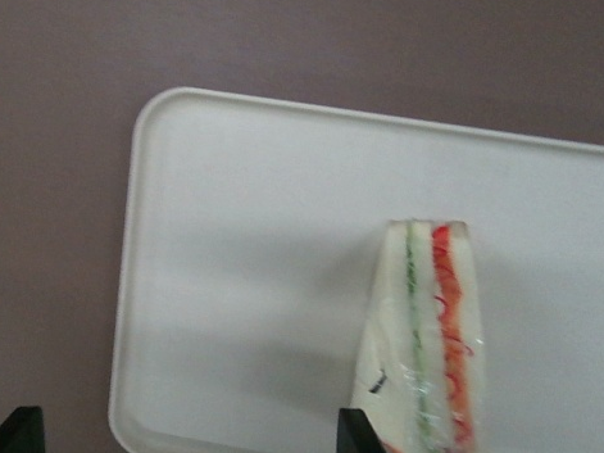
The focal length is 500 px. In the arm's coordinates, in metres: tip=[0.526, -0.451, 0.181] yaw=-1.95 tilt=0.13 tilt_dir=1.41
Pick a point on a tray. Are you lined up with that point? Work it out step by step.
Tray: pixel (230, 275)
Spot straight below the gripper: (246, 280)
Offset right in the image ~ -0.010 m
Offset up in the image ~ 0.004 m
Image right, in the arm's axes = (cos(yaw), sin(yaw)) = (cos(-1.95), sin(-1.95)) = (-0.370, -0.929)
Image up, in the arm's axes = (-sin(yaw), cos(yaw)) = (0.929, -0.370)
Move = offset right * image right + offset up * image up = -0.010 * (-0.370, -0.929) + 0.004 * (0.929, -0.370) = (0.007, 0.008) m
New position = tip + move = (0.526, -0.451) + (0.007, 0.008) = (0.533, -0.443) m
Distance to move = sqrt(0.007**2 + 0.008**2) = 0.011 m
Lined up (within 0.02 m)? 0.011 < 0.02, so yes
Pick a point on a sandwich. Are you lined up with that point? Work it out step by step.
Sandwich: pixel (430, 345)
Spot straight below the gripper: (246, 280)
Offset right in the image ~ 0.120 m
Offset up in the image ~ -0.037 m
Image right, in the arm's axes = (cos(yaw), sin(yaw)) = (cos(-1.95), sin(-1.95)) = (-0.370, -0.929)
Image up, in the arm's axes = (-sin(yaw), cos(yaw)) = (0.929, -0.370)
Move = offset right * image right + offset up * image up = 0.120 * (-0.370, -0.929) + (-0.037) * (0.929, -0.370) = (-0.079, -0.098) m
New position = tip + move = (0.526, -0.451) + (-0.079, -0.098) = (0.447, -0.549) m
Distance to move = sqrt((-0.079)**2 + (-0.098)**2) = 0.126 m
Lined up (within 0.02 m)? 0.126 >= 0.02, so no
